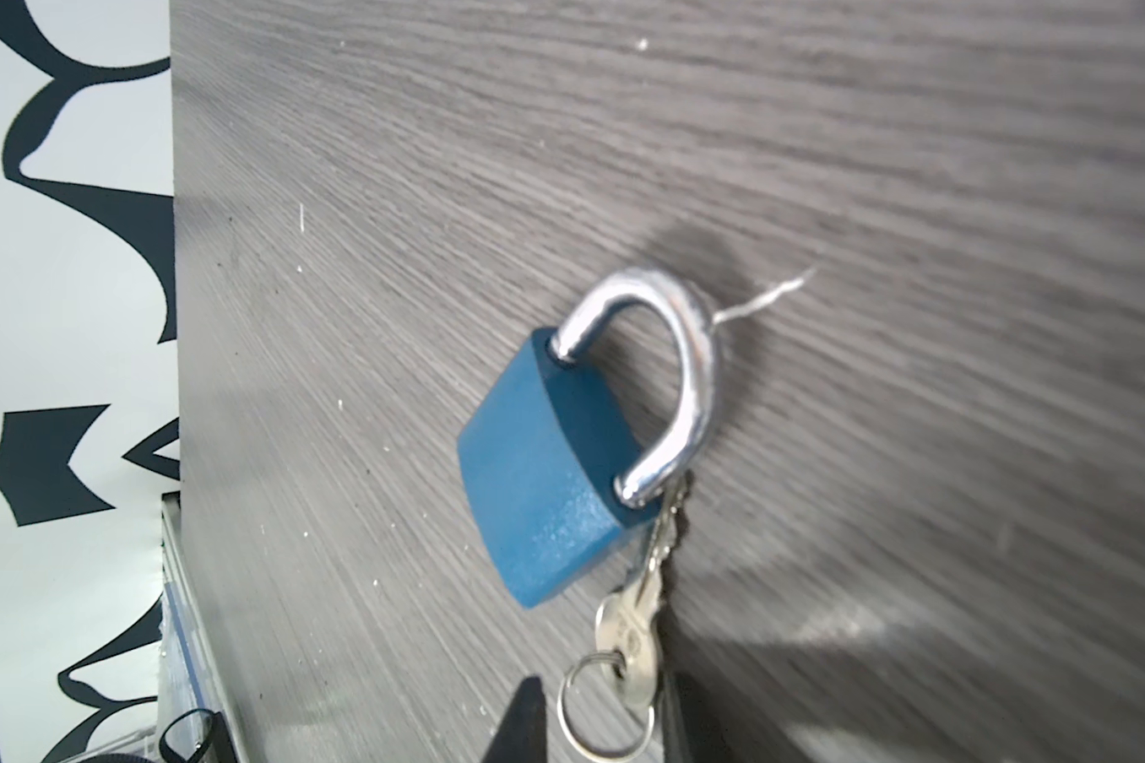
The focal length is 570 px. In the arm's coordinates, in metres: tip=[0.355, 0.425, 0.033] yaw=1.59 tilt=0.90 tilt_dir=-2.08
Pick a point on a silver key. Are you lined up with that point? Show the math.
Silver key: pixel (624, 622)
Spot straight below the gripper: (634, 686)
Error right in the image ≈ -0.003 m
Error up in the image ≈ 0.010 m
Image right, in the arm's axes = (cos(yaw), sin(yaw)) = (cos(1.59), sin(1.59)) = (-0.019, 1.000)
Image up, in the arm's axes = (-sin(yaw), cos(yaw)) = (-1.000, -0.019)
Move = error right × image right + error up × image up = -0.003 × (-0.019, 1.000) + 0.010 × (-1.000, -0.019) = (-0.010, -0.003) m
Target = tip + move = (0.355, 0.425) + (-0.010, -0.003) = (0.345, 0.422) m
Length of the move = √((-0.010)² + (-0.003)²) = 0.010 m
Lined up (within 0.02 m)? 0.010 < 0.02, so yes
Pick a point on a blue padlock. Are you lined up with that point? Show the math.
Blue padlock: pixel (562, 482)
Spot straight below the gripper: (634, 686)
Error right in the image ≈ -0.005 m
Error up in the image ≈ 0.035 m
Image right, in the arm's axes = (cos(yaw), sin(yaw)) = (cos(1.59), sin(1.59)) = (-0.019, 1.000)
Image up, in the arm's axes = (-sin(yaw), cos(yaw)) = (-1.000, -0.019)
Move = error right × image right + error up × image up = -0.005 × (-0.019, 1.000) + 0.035 × (-1.000, -0.019) = (-0.035, -0.006) m
Target = tip + move = (0.355, 0.425) + (-0.035, -0.006) = (0.320, 0.419) m
Length of the move = √((-0.035)² + (-0.006)²) = 0.036 m
Lined up (within 0.02 m)? 0.036 ≥ 0.02, so no
